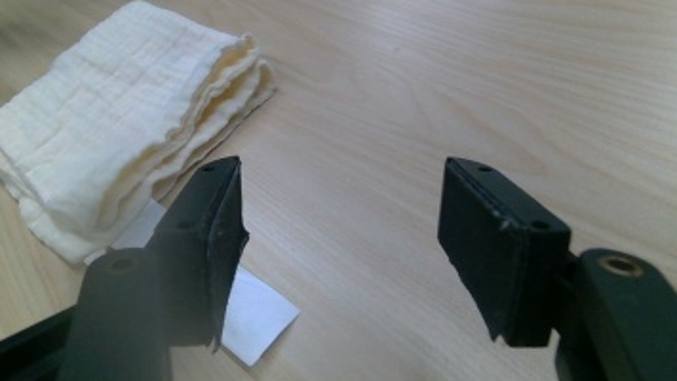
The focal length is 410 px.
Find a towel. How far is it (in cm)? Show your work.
Pixel: (139, 100)
Edges: (19, 203), (226, 35)
Apparent span = sqrt((226 - 19)**2 + (203 - 35)**2) = 267 px
True span ~ 14.7 cm
Distance from the camera = focal length * true span / apparent span = 410 * 14.7 / 267 = 22.6 cm
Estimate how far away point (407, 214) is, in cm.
18.0
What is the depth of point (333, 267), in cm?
17.0
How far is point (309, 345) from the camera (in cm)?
15.2
